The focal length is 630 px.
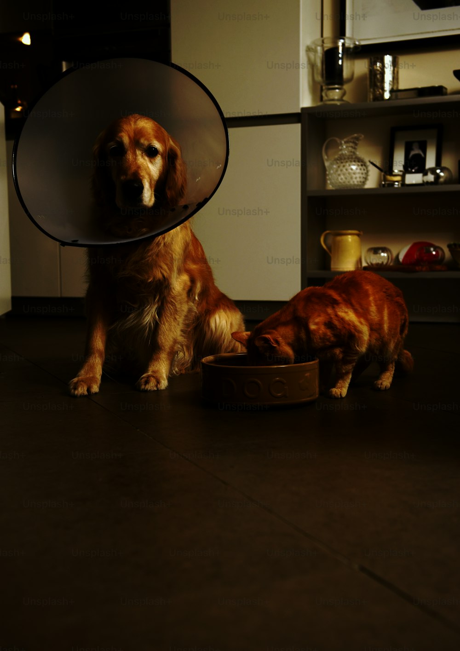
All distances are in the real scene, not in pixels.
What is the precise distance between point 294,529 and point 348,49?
3.51m

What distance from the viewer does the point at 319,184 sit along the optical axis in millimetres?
4012

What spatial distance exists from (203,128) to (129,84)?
0.83 ft

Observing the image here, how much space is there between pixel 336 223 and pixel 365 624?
3.72 meters

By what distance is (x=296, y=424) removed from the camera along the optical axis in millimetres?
1557

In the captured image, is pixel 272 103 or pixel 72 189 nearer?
pixel 72 189

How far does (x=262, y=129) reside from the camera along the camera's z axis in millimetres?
3736

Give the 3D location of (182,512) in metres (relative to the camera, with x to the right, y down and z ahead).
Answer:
(-0.08, 0.30, 1.01)

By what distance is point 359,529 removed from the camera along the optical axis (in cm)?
93

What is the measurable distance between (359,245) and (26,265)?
2.20 metres

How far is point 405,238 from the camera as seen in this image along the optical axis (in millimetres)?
4059

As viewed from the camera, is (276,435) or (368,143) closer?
(276,435)

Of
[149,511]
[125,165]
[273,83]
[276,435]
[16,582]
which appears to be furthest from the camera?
[273,83]

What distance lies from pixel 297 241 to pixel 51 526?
296 cm

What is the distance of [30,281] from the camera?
168 inches

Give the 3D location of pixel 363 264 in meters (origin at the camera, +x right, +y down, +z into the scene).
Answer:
(0.87, -0.40, 4.14)

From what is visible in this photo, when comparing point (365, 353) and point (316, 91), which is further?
point (316, 91)

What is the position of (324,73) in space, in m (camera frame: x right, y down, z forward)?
(0.56, -1.50, 3.76)

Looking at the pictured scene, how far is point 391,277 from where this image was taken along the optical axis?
3689mm

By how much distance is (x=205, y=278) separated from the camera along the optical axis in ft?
7.20

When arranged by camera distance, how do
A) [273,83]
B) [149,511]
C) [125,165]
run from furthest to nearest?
1. [273,83]
2. [125,165]
3. [149,511]

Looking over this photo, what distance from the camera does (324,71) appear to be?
3.76 metres

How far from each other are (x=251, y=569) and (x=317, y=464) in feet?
1.48
